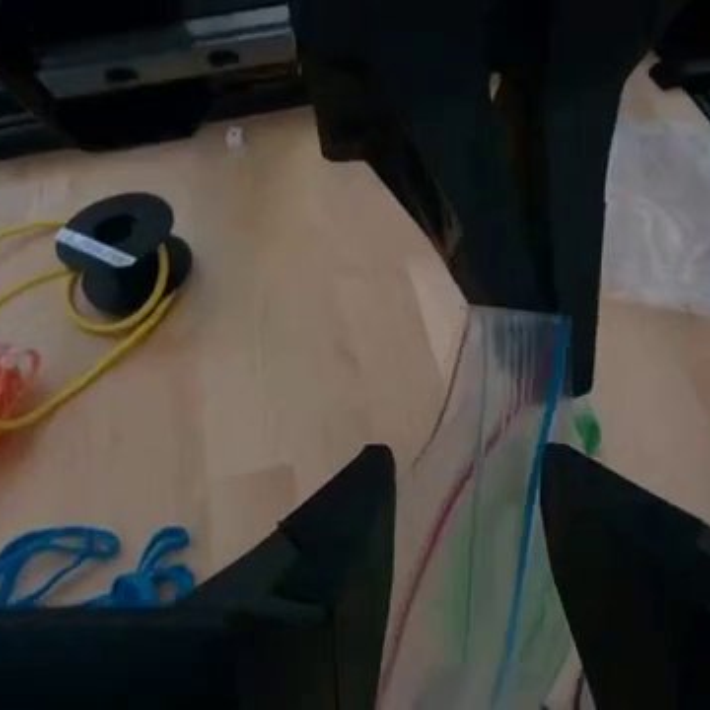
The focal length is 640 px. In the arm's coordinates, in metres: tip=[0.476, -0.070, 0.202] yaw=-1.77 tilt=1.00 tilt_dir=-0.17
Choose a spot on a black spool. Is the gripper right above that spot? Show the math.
Black spool: pixel (111, 235)
Going straight down, the gripper lands at: (463, 692)
Error right in the picture ≈ -0.197 m
Error up in the picture ≈ 0.231 m
Picture right, in the arm's axes = (cos(yaw), sin(yaw)) = (cos(-1.77), sin(-1.77)) = (-0.198, -0.980)
Picture up, in the arm's axes = (-sin(yaw), cos(yaw)) = (0.980, -0.198)
Move = error right × picture right + error up × picture up = -0.197 × (-0.198, -0.980) + 0.231 × (0.980, -0.198) = (0.265, 0.147) m
Goal = tip + move = (0.476, -0.070) + (0.265, 0.147) = (0.741, 0.077) m
Length of the move = √(0.265² + 0.147²) = 0.303 m
Lined up (within 0.02 m)? 0.303 ≥ 0.02, so no
